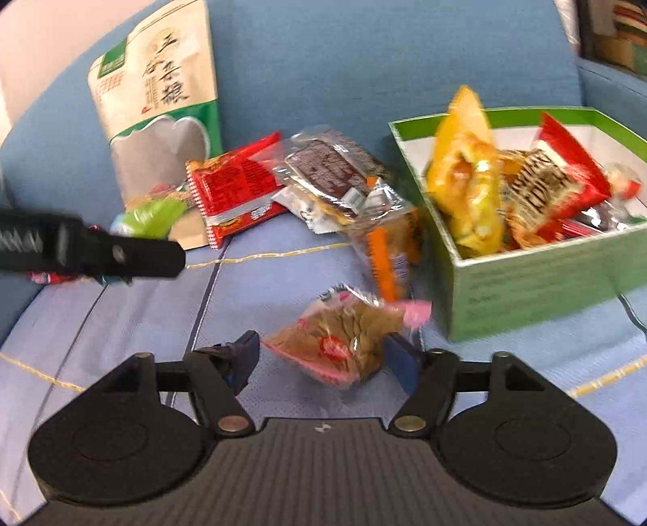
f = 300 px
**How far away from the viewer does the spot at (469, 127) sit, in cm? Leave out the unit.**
13.6

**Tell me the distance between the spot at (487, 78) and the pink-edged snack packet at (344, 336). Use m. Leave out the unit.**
0.319

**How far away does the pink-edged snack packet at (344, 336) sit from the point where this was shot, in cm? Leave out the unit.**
13.3

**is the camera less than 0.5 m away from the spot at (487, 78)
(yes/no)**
Yes

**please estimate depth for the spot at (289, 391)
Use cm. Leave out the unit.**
16.5

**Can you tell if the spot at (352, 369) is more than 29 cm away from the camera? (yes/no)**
No

